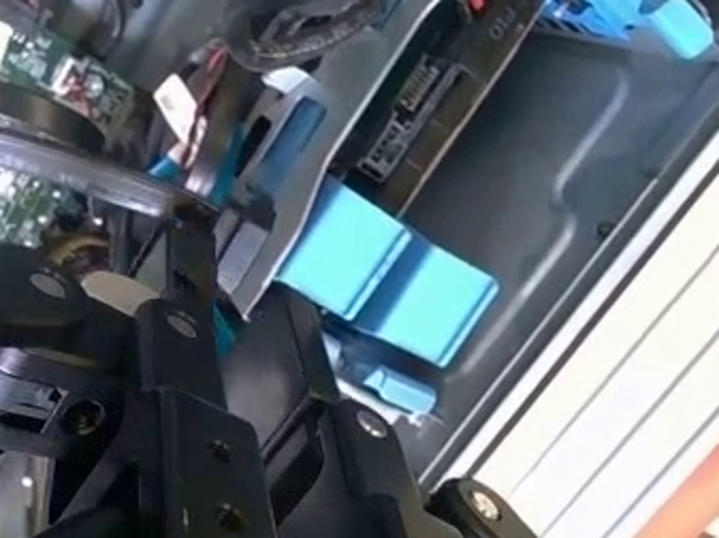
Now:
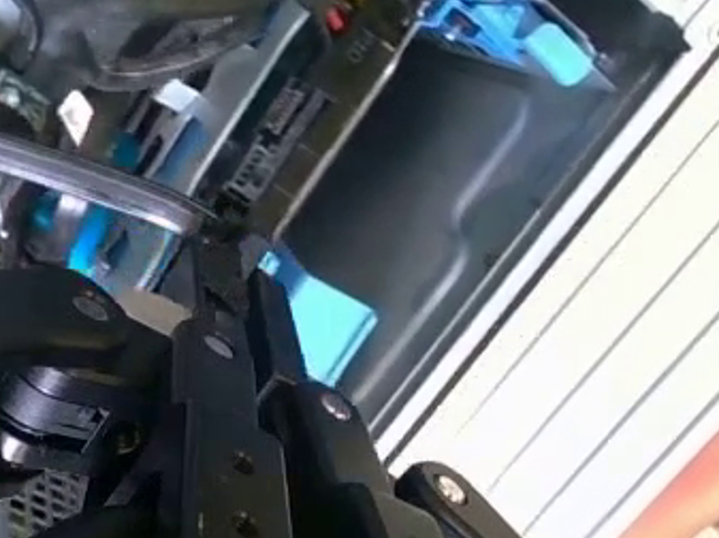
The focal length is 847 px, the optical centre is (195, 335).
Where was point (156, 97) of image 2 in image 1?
[265, 79]
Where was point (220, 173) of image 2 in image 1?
[355, 151]
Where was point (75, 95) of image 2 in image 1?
[172, 79]
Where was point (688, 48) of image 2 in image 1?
out of view
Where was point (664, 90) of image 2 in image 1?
out of view
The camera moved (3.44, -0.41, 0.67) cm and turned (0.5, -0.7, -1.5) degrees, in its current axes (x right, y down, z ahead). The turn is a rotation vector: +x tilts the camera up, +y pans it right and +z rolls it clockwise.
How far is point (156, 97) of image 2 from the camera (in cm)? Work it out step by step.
Same point in image 1: (265, 79)
Lens distortion: small
Without the rotation = (265, 79) rotated by (-0.5, 0.7, 1.5) degrees = (282, 89)
Parallax in x = 282 - 156 = 126 px
Pixels from centre = 282 - 195 = 87 px
Depth = (focal length * move right - pixels from centre * move ahead) / parallax = (847 * 3.44 - 87 * 0.67) / 126 = (2913.68 - 58.29) / 126 = 2855.39 / 126 = 22.7 cm
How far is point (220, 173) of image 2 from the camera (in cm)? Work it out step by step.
Same point in image 1: (355, 151)
Lens distortion: small
Without the rotation = (355, 151) rotated by (-0.5, 0.7, 1.5) degrees = (370, 163)
Parallax in x = 370 - 220 = 150 px
Pixels from centre = 370 - 195 = 175 px
Depth = (focal length * move right - pixels from centre * move ahead) / parallax = (847 * 3.44 - 175 * 0.67) / 150 = (2913.68 - 117.25) / 150 = 2796.43 / 150 = 18.6 cm
